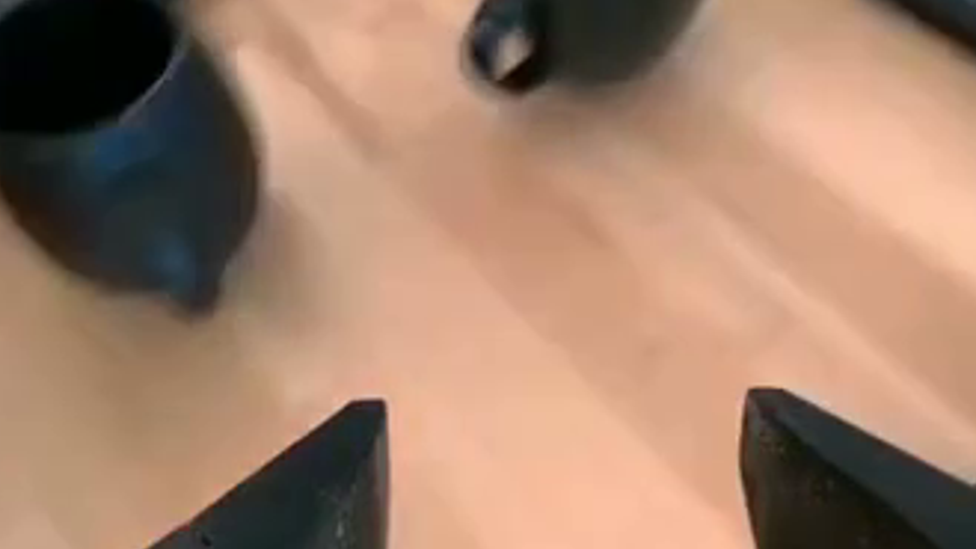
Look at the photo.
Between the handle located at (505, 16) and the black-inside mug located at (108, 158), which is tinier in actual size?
the handle

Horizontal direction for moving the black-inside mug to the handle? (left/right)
right

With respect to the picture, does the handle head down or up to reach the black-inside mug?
down

